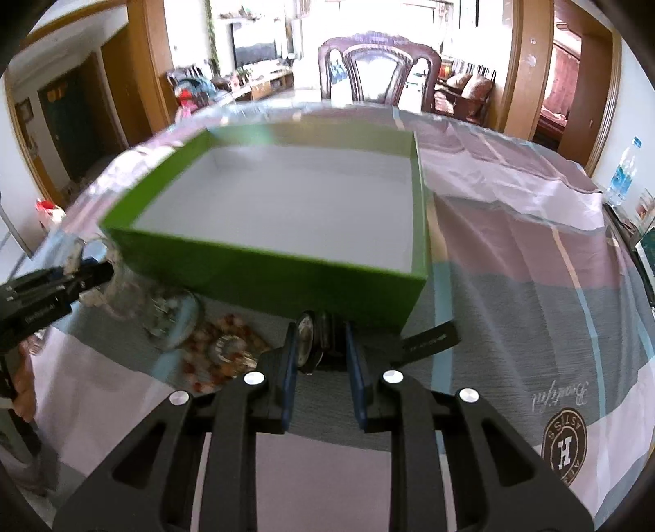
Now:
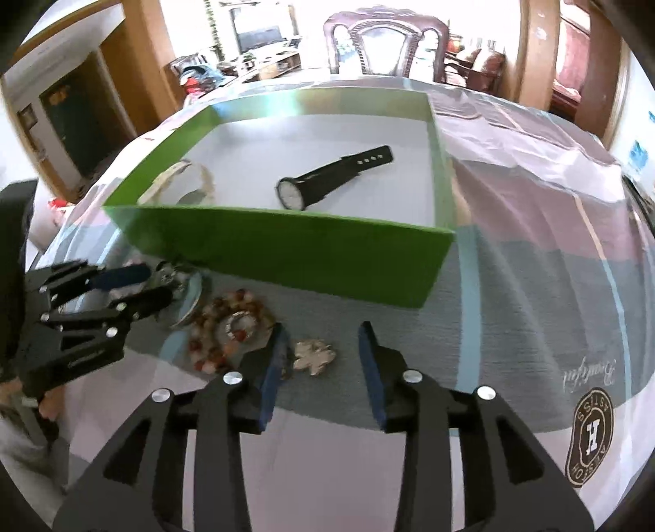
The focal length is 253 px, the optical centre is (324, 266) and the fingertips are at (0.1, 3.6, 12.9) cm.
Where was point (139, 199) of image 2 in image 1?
[133, 221]
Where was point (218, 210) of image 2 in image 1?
[213, 245]
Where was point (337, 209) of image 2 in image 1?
[324, 244]
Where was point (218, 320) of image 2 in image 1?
[210, 343]
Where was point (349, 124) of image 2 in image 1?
[339, 157]
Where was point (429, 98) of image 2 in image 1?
[415, 136]
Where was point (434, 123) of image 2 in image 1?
[419, 164]
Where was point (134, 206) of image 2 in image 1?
[129, 229]
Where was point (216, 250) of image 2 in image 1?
[208, 278]
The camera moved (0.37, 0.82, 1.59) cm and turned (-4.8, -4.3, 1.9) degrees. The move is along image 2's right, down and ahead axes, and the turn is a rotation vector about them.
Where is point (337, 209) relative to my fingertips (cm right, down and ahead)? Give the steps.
Same point in image 1: (324, 244)
Lens distortion: too large to triangulate
Depth by eye ≈ 20.8 cm
Right of the camera ≈ 1.2 cm
Down from the camera ≈ -4.8 cm
From the fingertips = (right, down, depth) − fingertips = (1.2, -4.8, 20.8) − (0.1, 3.6, 12.9) = (1.1, -8.4, 7.9) cm
Between the fingers? no
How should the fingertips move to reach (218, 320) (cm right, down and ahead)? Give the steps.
Same point in image 1: (210, 343)
Lens distortion: too large to triangulate
Depth by eye ≈ 16.4 cm
Right of the camera ≈ -7.4 cm
Down from the camera ≈ 3.8 cm
From the fingertips = (right, down, depth) − fingertips = (-7.4, 3.8, 16.4) − (0.1, 3.6, 12.9) = (-7.5, 0.2, 3.5) cm
Between the fingers? no
